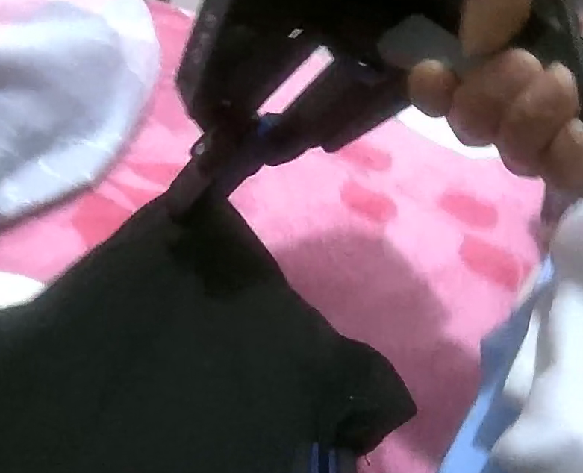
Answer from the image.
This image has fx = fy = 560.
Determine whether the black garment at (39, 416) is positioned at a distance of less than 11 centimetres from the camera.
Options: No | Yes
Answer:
No
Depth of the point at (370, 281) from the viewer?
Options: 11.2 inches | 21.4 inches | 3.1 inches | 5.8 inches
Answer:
11.2 inches
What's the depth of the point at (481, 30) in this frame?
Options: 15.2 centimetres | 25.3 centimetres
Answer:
15.2 centimetres
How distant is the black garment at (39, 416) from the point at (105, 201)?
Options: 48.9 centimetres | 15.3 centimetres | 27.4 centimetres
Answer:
15.3 centimetres
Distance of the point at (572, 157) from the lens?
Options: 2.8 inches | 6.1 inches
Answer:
6.1 inches
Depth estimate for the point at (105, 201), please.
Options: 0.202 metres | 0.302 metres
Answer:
0.302 metres
